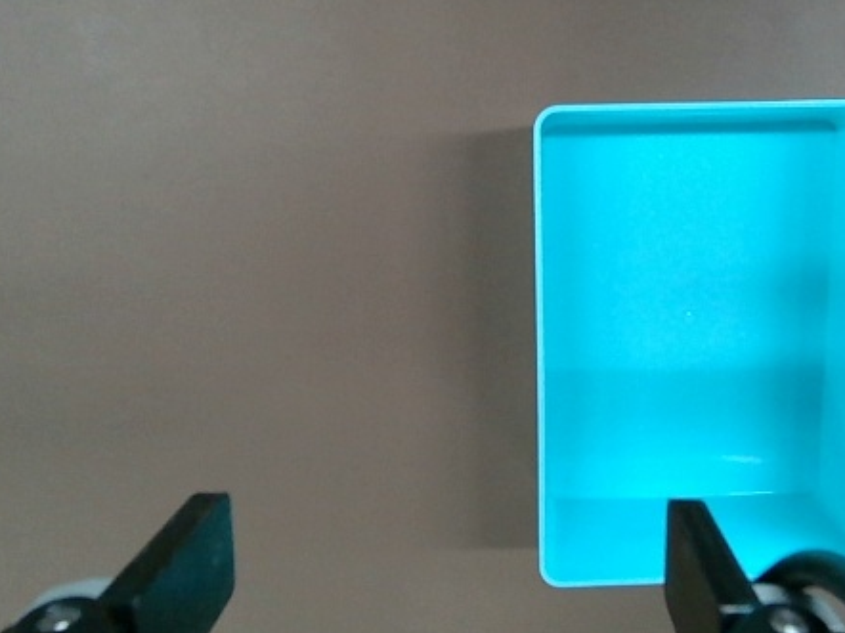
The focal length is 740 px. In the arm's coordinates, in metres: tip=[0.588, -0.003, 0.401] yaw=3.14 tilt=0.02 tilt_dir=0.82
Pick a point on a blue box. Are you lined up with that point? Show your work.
Blue box: at (725, 245)
Spot straight below the gripper: (489, 255)
Offset right in the image ≈ 0.179 m
Offset up in the image ≈ 0.005 m
Image right, in the arm's axes = (cos(yaw), sin(yaw)) = (cos(3.14), sin(3.14)) = (-1.000, 0.002)
Image up, in the arm's axes = (-sin(yaw), cos(yaw)) = (-0.002, -1.000)
Move = offset right * image right + offset up * image up = 0.179 * (-1.000, 0.002) + 0.005 * (-0.002, -1.000) = (-0.179, -0.005) m
New position = tip + move = (0.588, -0.003) + (-0.179, -0.005) = (0.409, -0.008) m
Length of the move = sqrt((-0.179)^2 + (-0.005)^2) = 0.179 m
Lined up (within 0.02 m)? 0.179 >= 0.02, so no
